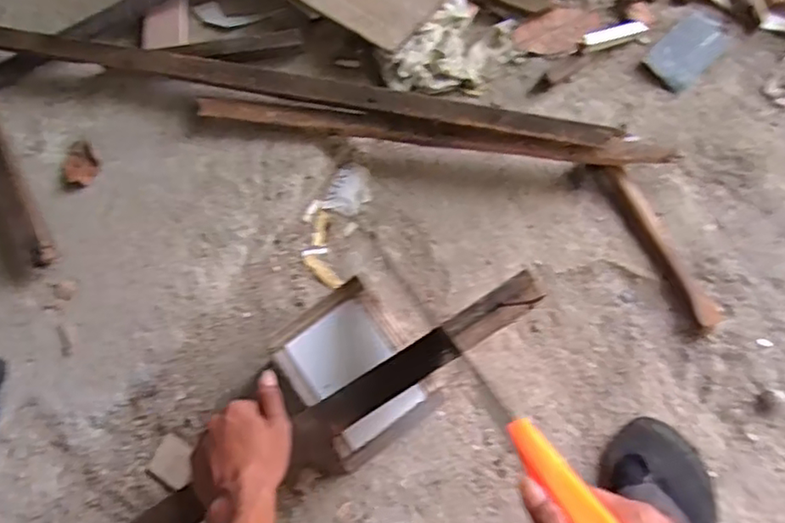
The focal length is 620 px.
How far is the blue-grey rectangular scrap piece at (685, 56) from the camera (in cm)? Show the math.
Edge pixels: (719, 21), (659, 81)
Real size ≈ 11.5 cm
Size in the image = √((719 − 659)² + (81 − 21)²) = 85 px
Distance from the camera = focal length × real size / size in the image = 620 × 11.5 / 85 = 83.9 cm
